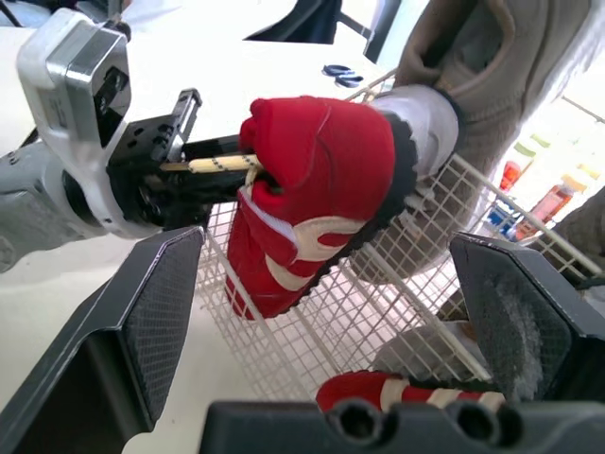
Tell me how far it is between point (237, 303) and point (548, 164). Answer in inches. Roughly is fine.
17
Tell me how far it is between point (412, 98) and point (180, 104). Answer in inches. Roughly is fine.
5
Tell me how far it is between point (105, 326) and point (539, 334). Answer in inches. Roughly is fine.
3
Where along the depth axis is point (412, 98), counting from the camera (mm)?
188
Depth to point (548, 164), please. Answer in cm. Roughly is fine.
46
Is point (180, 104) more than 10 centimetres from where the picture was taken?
Yes.
